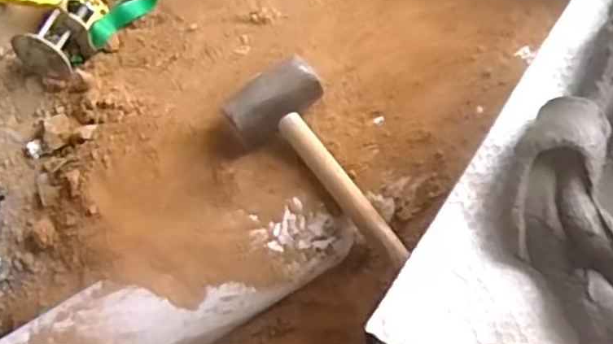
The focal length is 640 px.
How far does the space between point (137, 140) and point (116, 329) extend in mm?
226

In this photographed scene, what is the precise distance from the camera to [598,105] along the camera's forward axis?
399 millimetres

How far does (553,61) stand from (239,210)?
0.398m

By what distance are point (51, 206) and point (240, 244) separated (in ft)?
0.782

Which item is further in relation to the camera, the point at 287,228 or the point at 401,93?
the point at 401,93

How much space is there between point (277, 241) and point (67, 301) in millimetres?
243

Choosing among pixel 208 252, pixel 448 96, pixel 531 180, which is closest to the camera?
pixel 531 180

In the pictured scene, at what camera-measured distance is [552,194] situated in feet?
1.254

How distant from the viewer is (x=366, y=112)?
2.609 ft

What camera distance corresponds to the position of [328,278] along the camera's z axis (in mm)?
758

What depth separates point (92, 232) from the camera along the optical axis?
0.723m

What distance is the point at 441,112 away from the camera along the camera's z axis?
2.612 feet

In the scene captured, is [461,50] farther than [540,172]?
Yes

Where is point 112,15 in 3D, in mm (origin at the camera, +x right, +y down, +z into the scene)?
(-264, -215, 837)

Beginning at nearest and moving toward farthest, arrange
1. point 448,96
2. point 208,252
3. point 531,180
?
1. point 531,180
2. point 208,252
3. point 448,96

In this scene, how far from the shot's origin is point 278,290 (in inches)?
28.42

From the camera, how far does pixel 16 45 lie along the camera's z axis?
776mm

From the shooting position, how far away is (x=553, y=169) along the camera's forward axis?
384 millimetres

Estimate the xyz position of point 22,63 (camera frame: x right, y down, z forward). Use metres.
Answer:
(-0.382, -0.145, 0.811)

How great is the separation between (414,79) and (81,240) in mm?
454

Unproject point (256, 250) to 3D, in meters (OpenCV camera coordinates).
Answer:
(-0.056, 0.087, 0.710)

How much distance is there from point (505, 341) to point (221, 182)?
433mm

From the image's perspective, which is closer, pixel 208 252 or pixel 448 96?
pixel 208 252
